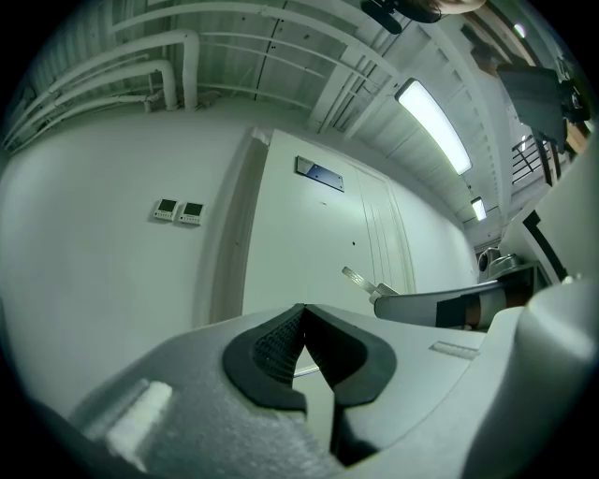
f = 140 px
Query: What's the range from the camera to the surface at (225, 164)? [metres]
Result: Depth: 0.546 metres.
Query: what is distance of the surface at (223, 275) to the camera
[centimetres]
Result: 40.8 centimetres.
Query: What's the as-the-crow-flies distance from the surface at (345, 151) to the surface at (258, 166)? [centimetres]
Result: That's roughly 71.1 centimetres.
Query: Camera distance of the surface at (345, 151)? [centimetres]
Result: Its depth is about 94.3 centimetres.
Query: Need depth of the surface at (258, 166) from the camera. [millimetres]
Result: Around 601 millimetres.
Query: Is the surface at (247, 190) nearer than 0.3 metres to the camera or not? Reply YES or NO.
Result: NO
